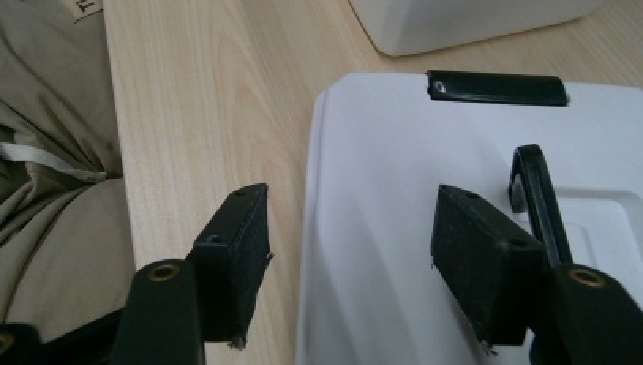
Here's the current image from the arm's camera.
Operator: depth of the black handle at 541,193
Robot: 95mm
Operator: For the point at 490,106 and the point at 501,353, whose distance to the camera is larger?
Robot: the point at 490,106
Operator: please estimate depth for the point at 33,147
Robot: 270mm
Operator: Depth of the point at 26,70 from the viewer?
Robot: 286mm
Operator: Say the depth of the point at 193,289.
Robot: 61mm
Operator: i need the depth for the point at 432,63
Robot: 213mm
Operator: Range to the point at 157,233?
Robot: 162mm
